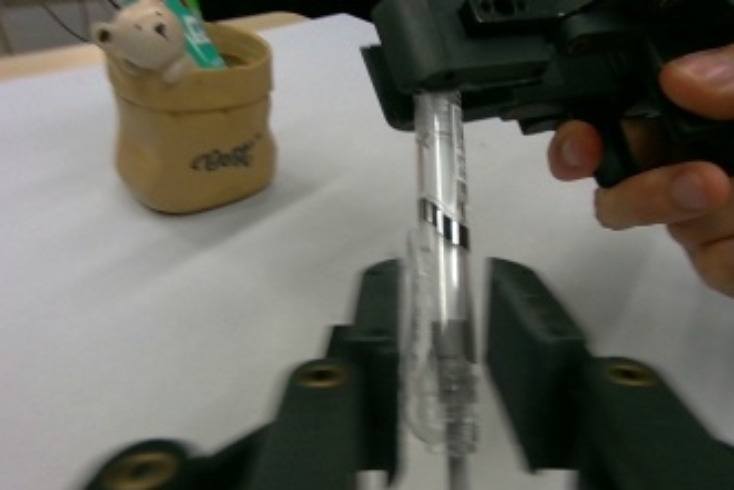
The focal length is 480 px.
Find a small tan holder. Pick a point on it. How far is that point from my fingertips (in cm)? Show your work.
Where the fingertips would meet: at (446, 298), depth ≈ 11.4 cm
Small tan holder: at (196, 147), depth ≈ 23.7 cm
Ahead = object depth - fingertip depth = 23.7 - 11.4 = 12.3 cm
Right of the fingertips ≈ -11.3 cm
Down from the fingertips ≈ -6.6 cm
Distance = √(ahead² + right² + down²) = √(12.3² + (-11.3)² + (-6.6)²) = 18.0 cm
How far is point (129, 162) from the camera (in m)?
0.24
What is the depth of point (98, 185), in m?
0.27
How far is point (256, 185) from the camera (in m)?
0.28
